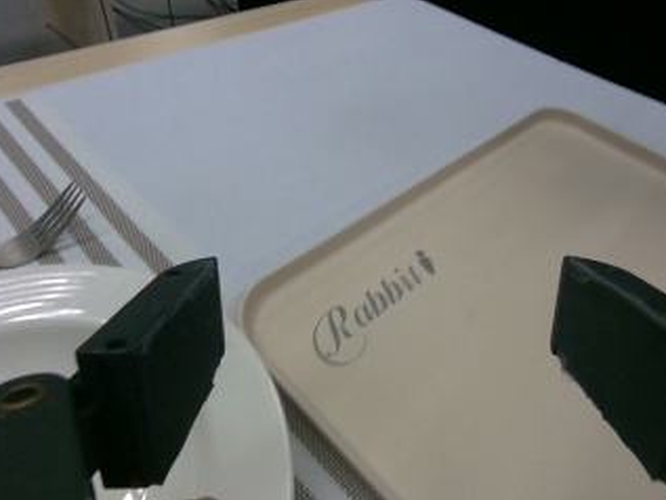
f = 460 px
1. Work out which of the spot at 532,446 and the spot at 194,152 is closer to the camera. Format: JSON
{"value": "spot at 532,446"}
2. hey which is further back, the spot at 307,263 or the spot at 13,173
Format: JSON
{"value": "spot at 13,173"}
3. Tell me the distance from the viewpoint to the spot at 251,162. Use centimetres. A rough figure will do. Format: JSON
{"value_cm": 35}
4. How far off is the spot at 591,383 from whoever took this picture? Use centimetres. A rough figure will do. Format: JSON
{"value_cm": 8}
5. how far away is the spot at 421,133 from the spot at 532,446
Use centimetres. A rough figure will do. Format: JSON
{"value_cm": 27}
